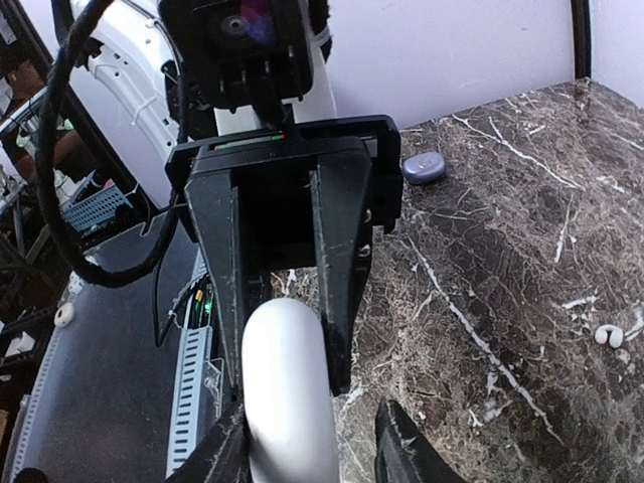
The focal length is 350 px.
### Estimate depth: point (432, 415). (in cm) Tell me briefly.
25 cm, roughly.

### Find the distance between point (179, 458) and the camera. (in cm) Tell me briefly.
29 cm.

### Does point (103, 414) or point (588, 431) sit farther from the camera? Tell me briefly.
Point (103, 414) is the more distant one.

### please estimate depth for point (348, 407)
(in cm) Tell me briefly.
About 29 cm from the camera.

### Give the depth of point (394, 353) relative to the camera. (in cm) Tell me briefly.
Around 31 cm.

